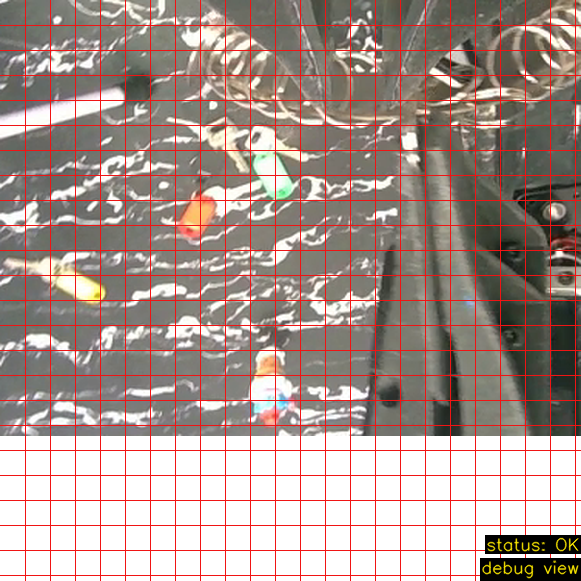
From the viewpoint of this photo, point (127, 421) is 73.2 centimeters away.
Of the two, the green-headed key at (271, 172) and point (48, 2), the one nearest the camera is point (48, 2).
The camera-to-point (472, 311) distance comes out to 16.2 centimeters.
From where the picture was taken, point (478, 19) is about 8.6 centimeters away.
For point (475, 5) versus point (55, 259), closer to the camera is point (475, 5).
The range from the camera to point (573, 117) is 47.7 centimeters.
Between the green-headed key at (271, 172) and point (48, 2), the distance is 21.1 centimeters.
